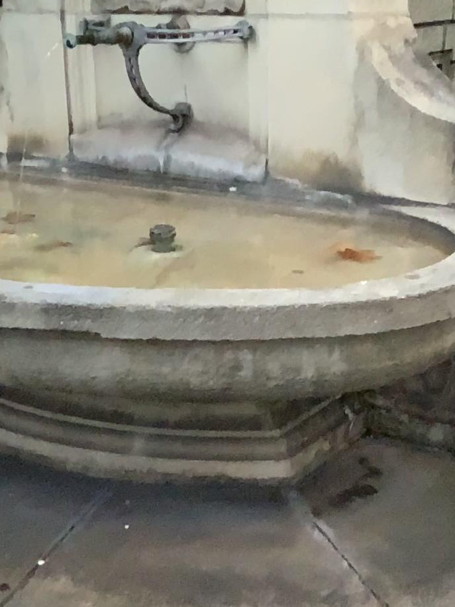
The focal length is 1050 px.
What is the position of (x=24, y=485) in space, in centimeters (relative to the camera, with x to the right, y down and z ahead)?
(-62, 56, 322)

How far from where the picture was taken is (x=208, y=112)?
382 cm

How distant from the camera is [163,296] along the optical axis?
2498 mm

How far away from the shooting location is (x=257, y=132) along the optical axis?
3.64m

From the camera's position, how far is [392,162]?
334 cm

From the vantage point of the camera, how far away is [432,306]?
2.58 m

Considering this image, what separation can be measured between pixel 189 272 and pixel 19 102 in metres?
1.49

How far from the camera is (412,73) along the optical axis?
334 cm

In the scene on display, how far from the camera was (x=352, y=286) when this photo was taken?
251cm

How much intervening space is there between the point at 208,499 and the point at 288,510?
242mm

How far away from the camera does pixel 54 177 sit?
420cm

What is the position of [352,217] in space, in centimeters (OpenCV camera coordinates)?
(41, -28, 347)

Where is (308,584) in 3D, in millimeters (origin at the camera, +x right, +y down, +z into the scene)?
(208, 728, 2706)

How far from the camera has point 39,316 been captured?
8.27 ft
